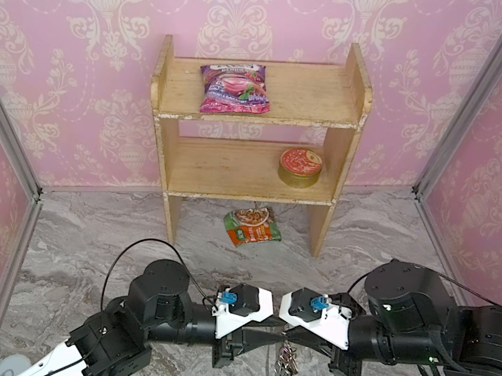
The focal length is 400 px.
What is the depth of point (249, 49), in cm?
93.9
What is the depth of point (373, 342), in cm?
47.4
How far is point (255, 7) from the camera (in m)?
0.865
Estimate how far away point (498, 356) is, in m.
0.379
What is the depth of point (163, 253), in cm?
108.4
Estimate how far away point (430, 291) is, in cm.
39.5
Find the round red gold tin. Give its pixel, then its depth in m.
(299, 168), 0.930 m
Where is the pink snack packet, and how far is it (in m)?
(227, 88), 0.769 m
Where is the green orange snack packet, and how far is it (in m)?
(245, 225), 1.127 m
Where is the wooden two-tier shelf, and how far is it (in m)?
(336, 100), 0.796 m
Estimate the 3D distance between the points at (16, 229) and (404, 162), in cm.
116.1
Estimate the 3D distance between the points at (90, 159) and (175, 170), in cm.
34.9
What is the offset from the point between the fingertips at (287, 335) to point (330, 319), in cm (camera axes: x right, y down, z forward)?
2.8, -5.0, -11.4
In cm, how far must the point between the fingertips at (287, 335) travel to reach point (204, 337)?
13.1
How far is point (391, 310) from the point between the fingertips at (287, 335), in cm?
19.9
